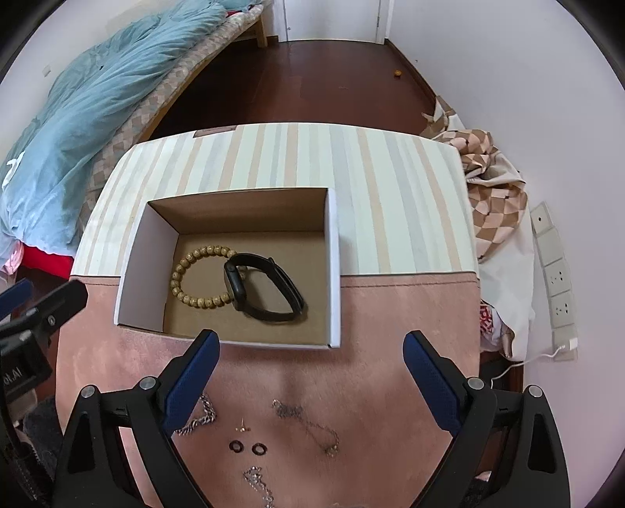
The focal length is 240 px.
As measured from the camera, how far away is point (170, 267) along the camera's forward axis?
9.12 inches

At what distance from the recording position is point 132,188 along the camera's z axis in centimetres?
28.6

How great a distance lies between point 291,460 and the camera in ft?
0.555

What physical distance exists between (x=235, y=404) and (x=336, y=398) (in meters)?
0.093

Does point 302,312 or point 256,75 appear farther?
point 256,75

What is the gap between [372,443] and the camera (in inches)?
6.82

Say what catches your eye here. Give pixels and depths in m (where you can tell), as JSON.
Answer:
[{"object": "small gold stud earring", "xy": [244, 429], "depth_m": 0.181}, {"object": "worktop", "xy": [391, 313], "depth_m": 0.216}, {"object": "thin silver chain", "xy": [309, 426]}, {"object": "looped strap", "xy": [262, 289], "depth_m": 0.225}, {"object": "short sparkly silver chain", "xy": [258, 483]}]

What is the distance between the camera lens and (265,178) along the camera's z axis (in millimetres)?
274

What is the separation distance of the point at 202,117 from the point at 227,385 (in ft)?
4.283

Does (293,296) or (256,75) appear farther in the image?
(256,75)

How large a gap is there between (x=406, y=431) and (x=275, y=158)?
0.343 m

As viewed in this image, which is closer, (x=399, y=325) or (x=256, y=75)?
(x=399, y=325)

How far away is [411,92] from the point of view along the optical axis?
3.514 feet

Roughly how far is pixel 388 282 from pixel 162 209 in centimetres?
23.3

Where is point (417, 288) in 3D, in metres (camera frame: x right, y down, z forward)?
(0.107, 0.023, 0.223)

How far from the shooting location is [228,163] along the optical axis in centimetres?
28.7

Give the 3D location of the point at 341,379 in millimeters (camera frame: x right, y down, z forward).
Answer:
(27, 102, 197)

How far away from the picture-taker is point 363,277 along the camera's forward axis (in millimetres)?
229
